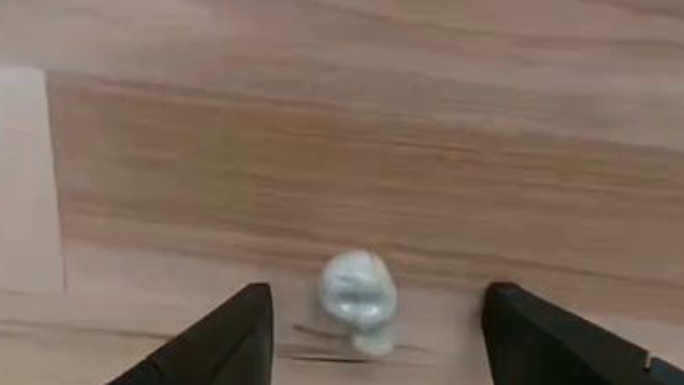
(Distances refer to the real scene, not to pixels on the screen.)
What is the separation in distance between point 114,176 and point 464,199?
2.32 inches

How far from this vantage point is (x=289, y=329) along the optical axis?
10.9 centimetres

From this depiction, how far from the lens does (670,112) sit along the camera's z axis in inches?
3.48

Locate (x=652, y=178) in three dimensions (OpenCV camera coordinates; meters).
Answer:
(0.049, -0.002, 0.093)

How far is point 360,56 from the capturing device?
0.288 ft

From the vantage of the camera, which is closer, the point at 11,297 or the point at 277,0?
the point at 277,0

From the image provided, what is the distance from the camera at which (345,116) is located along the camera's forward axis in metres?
0.092

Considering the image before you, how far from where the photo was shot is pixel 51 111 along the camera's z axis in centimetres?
9.4

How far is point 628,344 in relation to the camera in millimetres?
78

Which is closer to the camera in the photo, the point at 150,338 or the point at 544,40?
the point at 544,40

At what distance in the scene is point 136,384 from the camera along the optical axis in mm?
65

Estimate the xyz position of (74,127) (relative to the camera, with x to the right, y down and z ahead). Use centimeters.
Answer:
(-4.4, -1.1, 9.5)

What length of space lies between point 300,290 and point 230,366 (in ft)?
0.110

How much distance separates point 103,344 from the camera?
0.114 metres

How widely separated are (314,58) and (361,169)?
0.063 feet

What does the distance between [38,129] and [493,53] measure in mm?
74

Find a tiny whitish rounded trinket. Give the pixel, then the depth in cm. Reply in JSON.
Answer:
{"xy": [358, 295], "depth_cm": 10.4}
